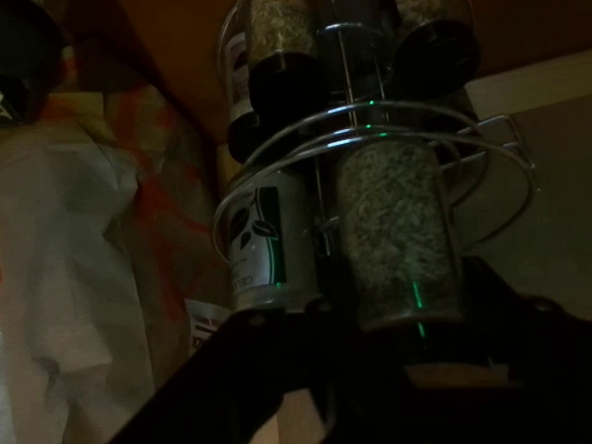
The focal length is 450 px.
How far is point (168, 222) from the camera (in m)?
0.313
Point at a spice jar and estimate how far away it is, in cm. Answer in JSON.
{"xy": [288, 88], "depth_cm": 24.8}
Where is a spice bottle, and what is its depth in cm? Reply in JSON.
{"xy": [390, 198], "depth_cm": 16.8}
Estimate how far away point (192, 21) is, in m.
0.322
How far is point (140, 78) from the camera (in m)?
0.345
